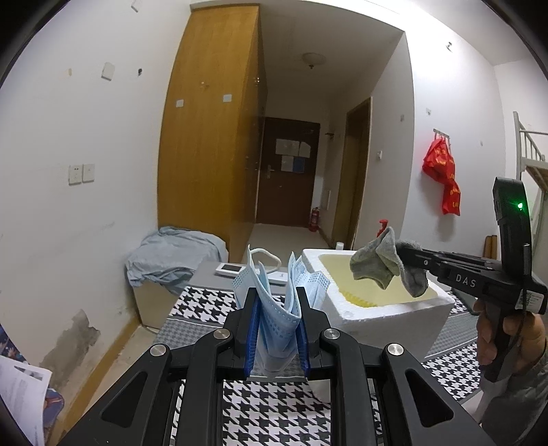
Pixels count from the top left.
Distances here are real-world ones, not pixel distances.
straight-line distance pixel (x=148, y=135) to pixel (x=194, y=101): 40.5 centimeters.
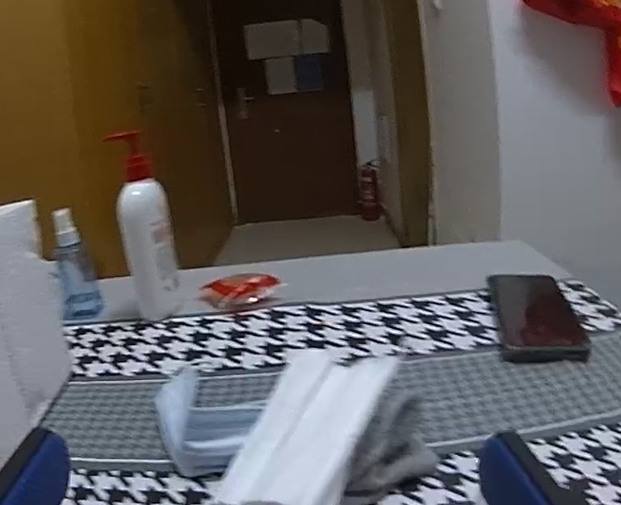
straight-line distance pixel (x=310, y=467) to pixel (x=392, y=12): 285.8 centimeters.
